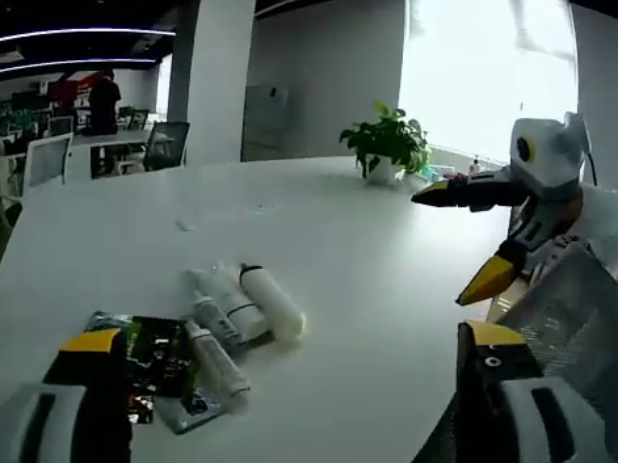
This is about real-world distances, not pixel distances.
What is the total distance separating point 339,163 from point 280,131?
2039mm

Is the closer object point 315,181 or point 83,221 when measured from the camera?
point 83,221

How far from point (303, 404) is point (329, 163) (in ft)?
4.617

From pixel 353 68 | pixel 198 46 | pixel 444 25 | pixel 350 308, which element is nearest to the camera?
pixel 350 308

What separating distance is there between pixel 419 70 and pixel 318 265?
2579mm

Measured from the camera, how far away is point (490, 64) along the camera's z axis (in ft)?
5.674

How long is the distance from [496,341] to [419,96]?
9.106 feet

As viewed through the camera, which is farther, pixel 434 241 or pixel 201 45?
pixel 201 45

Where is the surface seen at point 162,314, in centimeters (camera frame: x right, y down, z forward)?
(-19.8, 11.8, 32.9)

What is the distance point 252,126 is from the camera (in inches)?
137.95

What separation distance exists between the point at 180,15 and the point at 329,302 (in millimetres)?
3686

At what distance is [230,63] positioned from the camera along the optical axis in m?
2.574

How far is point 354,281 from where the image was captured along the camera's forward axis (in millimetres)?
466

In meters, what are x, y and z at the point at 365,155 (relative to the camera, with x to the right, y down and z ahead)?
(0.243, -0.320, 1.132)

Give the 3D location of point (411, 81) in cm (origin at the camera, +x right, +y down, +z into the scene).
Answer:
(103.6, -144.1, 230.5)

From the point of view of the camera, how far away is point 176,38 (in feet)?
8.070

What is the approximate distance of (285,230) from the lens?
632mm

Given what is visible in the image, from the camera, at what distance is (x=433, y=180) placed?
1.414m

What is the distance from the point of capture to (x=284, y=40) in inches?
122.88

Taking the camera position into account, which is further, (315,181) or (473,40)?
(473,40)

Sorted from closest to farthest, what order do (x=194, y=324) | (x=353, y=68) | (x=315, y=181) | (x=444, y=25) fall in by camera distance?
(x=194, y=324) < (x=315, y=181) < (x=444, y=25) < (x=353, y=68)

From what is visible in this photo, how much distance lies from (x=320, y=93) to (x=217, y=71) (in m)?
1.236

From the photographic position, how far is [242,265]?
1.397ft
